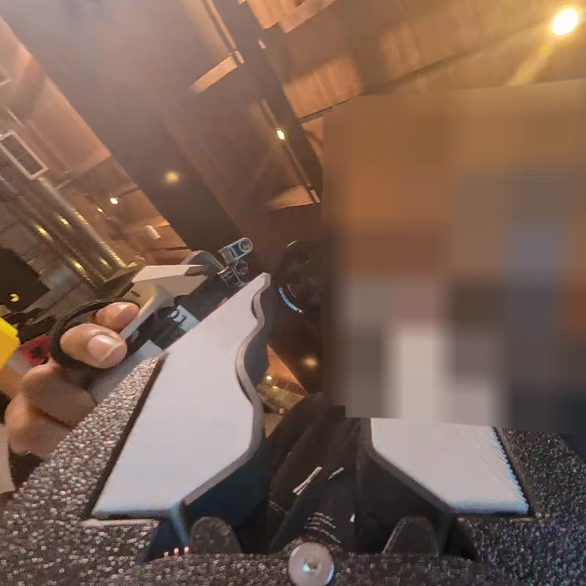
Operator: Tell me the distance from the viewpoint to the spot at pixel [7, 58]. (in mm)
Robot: Maybe 4844 mm.
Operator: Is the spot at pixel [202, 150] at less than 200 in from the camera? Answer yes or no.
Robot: yes
